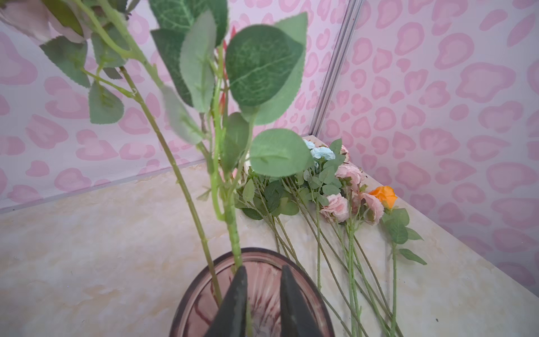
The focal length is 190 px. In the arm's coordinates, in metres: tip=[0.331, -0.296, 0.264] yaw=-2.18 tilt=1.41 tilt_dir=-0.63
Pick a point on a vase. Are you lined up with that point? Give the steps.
Vase: at (264, 262)
Where the gripper would land if lowered vertically: below the picture
Offset right in the picture ≈ 0.010 m
Offset up in the picture ≈ 0.031 m
Picture right, in the arm's axes = (cos(yaw), sin(yaw)) = (cos(-2.18), sin(-2.18)) = (-0.572, -0.820)
Picture up, in the arm's axes = (-sin(yaw), cos(yaw)) = (0.820, -0.572)
Move = offset right × picture right + offset up × picture up = 0.010 × (-0.572, -0.820) + 0.031 × (0.820, -0.572) = (0.020, -0.026) m
Target = tip + move = (0.331, -0.296) + (0.020, -0.026) = (0.351, -0.322) m
Length of the move = √(0.020² + (-0.026)²) = 0.033 m
Lined up (within 0.02 m)? 0.033 ≥ 0.02, so no
